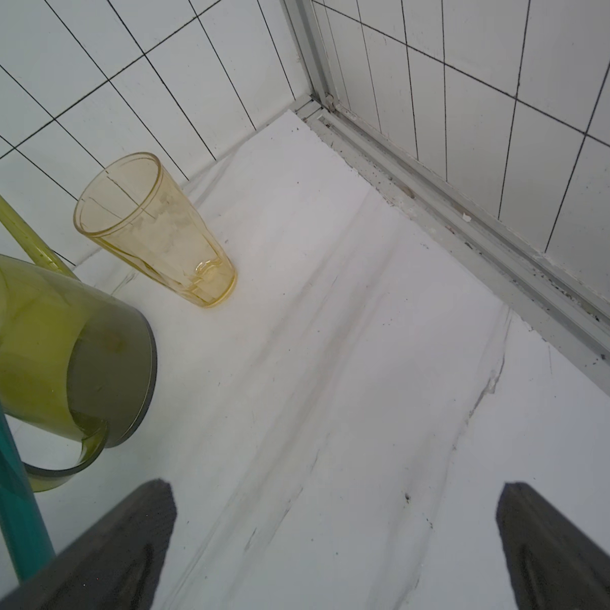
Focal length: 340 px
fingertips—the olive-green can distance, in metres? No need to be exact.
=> 0.30 meters.
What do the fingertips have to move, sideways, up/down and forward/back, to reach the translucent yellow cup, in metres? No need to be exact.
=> 0.15 meters left, 0.01 meters up and 0.21 meters forward, relative to the hand.
